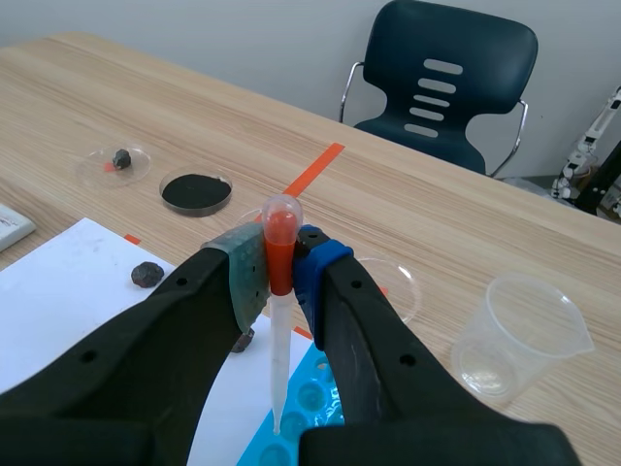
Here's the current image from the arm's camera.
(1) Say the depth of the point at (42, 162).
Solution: 490 millimetres
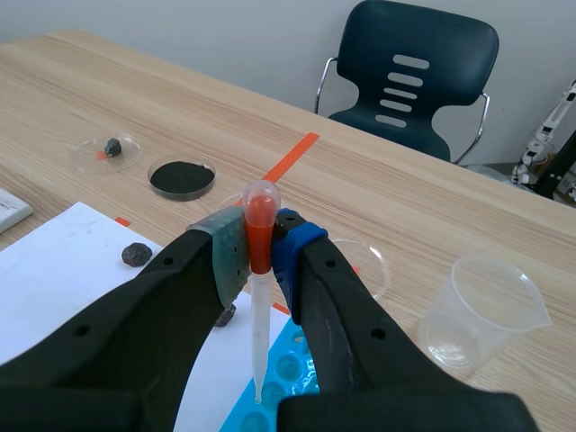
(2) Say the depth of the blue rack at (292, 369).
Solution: 249 millimetres
